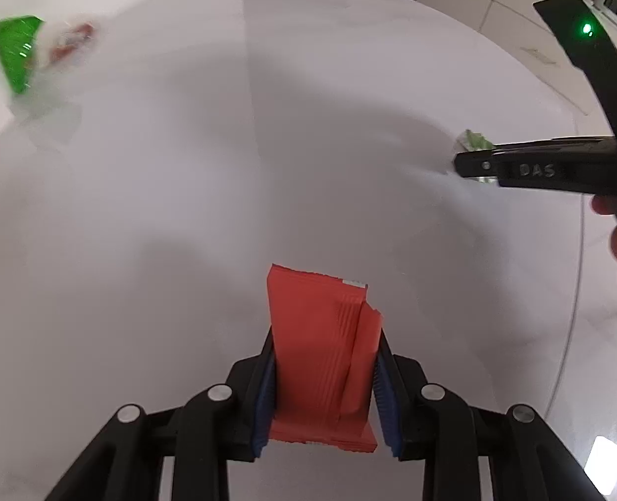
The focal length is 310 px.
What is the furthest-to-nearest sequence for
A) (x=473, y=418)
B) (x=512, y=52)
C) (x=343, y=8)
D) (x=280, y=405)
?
1. (x=512, y=52)
2. (x=343, y=8)
3. (x=280, y=405)
4. (x=473, y=418)

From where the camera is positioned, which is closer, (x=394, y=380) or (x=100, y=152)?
(x=394, y=380)

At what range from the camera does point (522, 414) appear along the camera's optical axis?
0.184 ft

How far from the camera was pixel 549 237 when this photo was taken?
0.613 feet

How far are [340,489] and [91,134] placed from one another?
33.4cm

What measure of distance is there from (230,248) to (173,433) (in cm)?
12.1

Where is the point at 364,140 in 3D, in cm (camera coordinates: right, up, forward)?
(4.0, 8.2, 21.4)

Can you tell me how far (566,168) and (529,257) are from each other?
10.2 cm

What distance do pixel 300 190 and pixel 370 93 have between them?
126mm

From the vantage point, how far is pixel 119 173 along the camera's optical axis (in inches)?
7.76

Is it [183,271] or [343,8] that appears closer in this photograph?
[183,271]

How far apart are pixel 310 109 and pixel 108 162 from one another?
6.69 inches

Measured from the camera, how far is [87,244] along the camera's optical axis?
6.75 inches

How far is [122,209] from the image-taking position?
7.22 inches

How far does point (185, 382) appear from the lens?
0.460ft

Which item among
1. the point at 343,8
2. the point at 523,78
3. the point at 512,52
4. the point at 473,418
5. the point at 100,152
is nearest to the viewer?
the point at 473,418

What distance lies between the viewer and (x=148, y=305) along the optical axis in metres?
0.157

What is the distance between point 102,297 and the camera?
0.157 m

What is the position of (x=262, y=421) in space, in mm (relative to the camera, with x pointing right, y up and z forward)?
(-13, -45, 71)

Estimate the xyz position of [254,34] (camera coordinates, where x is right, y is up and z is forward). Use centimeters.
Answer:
(-6.6, 25.5, 29.1)

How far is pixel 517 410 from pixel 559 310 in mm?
162

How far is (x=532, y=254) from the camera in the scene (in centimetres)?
17.9
